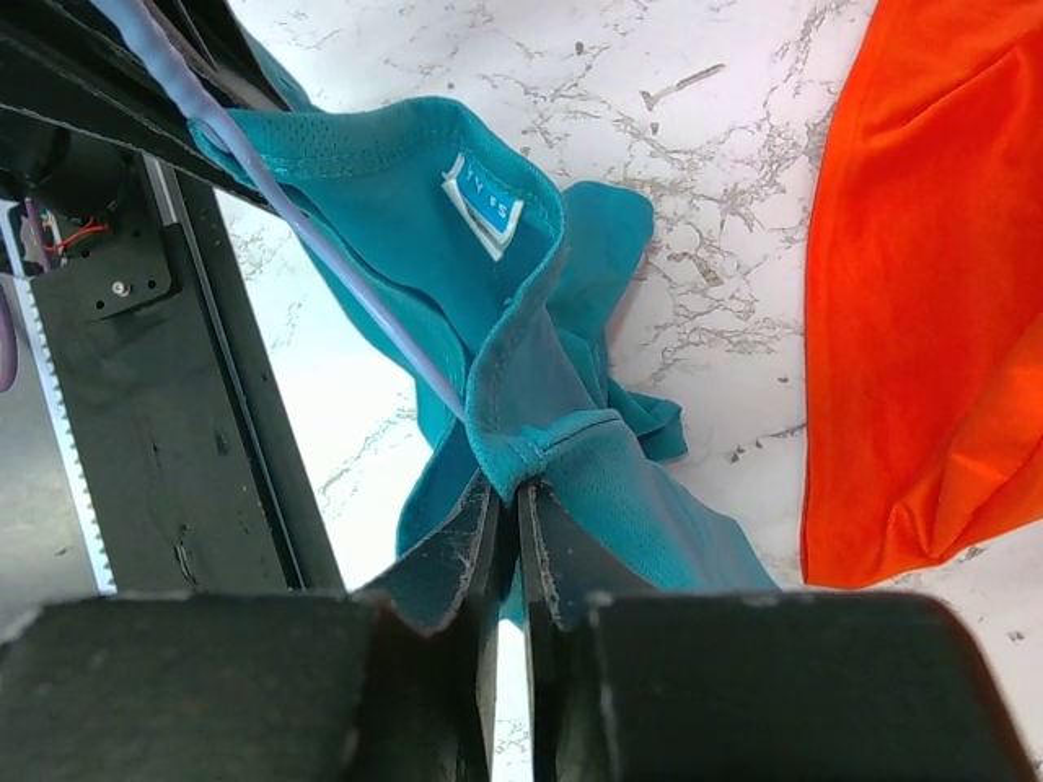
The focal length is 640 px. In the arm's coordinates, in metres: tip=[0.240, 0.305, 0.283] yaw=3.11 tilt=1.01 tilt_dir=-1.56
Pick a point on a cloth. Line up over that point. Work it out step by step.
Cloth: pixel (924, 253)
Going straight down, the gripper lands at: (542, 481)
Error right in the picture ~ 0.249 m
Error up in the picture ~ 0.144 m
Picture right, in the arm's axes = (cos(yaw), sin(yaw)) = (cos(3.11), sin(3.11)) = (-1.000, 0.032)
Picture up, in the arm's axes = (-sin(yaw), cos(yaw)) = (-0.032, -1.000)
Move = error right * picture right + error up * picture up = 0.249 * (-1.000, 0.032) + 0.144 * (-0.032, -1.000) = (-0.254, -0.136) m
New position = tip + move = (0.240, 0.305) + (-0.254, -0.136) = (-0.014, 0.169) m
Length of the move = sqrt((-0.254)**2 + (-0.136)**2) = 0.288 m
Already lined up (within 0.02 m)? 0.288 >= 0.02, so no
